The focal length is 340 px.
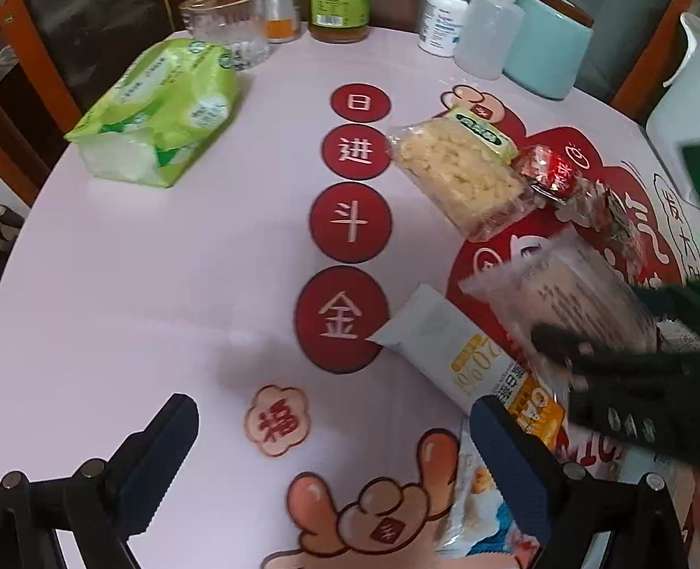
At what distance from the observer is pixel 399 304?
20.0 cm

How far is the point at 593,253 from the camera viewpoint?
0.559ft

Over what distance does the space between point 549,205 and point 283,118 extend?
23.9 cm

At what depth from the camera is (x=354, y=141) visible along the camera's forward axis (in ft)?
0.824

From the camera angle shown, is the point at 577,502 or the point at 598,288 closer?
the point at 577,502

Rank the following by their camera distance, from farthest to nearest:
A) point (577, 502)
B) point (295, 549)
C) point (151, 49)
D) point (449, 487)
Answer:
1. point (151, 49)
2. point (449, 487)
3. point (295, 549)
4. point (577, 502)

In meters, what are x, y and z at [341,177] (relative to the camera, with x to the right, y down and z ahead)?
(-0.005, -0.077, 0.234)

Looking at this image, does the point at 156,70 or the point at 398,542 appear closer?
the point at 398,542

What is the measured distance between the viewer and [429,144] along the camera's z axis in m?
0.219

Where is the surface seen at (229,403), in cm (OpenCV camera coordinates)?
(-6.6, 6.5, 16.8)

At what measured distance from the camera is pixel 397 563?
0.138 m

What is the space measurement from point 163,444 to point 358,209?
0.186 metres

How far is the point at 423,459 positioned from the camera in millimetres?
165

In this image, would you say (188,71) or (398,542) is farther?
(188,71)

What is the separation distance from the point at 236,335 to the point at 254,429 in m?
0.055

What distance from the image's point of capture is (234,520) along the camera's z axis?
0.141 metres

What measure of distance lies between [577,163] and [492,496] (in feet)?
1.062

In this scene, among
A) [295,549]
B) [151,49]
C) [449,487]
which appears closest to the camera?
[295,549]

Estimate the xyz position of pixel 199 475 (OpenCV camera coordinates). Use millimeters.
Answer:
(-82, 105, 149)

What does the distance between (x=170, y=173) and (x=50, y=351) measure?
16.0 cm

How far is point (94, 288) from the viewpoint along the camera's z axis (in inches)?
7.31

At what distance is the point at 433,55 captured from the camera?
331 millimetres
